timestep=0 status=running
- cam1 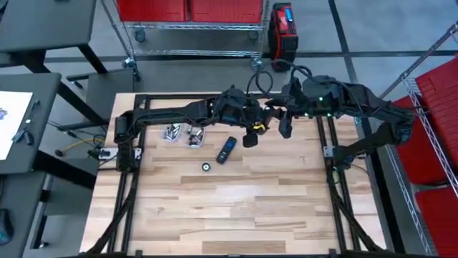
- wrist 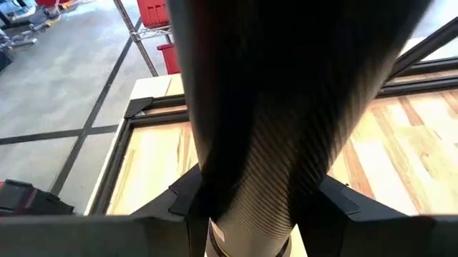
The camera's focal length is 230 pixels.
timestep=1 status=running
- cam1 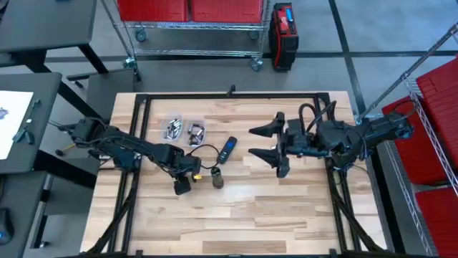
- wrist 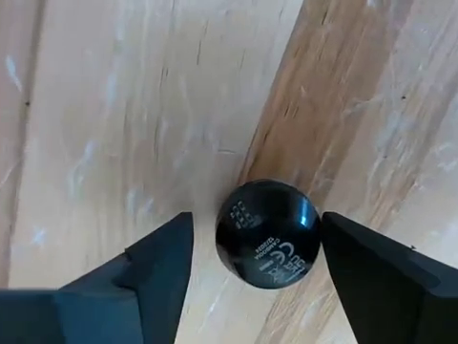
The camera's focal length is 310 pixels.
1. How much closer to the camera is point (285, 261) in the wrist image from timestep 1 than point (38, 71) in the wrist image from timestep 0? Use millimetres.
2323 millimetres.
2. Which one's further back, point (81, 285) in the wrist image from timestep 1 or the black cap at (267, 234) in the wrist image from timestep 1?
The black cap at (267, 234) in the wrist image from timestep 1.
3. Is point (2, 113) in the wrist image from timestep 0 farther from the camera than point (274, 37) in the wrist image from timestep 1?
Yes.
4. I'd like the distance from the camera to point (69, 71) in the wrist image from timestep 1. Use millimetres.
87 millimetres.
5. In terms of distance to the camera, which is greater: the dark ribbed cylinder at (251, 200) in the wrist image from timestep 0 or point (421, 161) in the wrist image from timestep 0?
Point (421, 161) in the wrist image from timestep 0.
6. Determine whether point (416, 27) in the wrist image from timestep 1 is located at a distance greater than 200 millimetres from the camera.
No.
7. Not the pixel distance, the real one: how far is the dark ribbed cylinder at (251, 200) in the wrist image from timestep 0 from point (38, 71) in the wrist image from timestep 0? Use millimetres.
3172 millimetres.
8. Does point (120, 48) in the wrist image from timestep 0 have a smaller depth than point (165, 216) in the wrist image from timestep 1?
No.
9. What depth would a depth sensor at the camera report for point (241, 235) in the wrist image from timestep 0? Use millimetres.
85 millimetres.
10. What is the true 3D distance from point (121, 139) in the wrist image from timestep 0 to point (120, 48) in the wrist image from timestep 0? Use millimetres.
2287 millimetres.
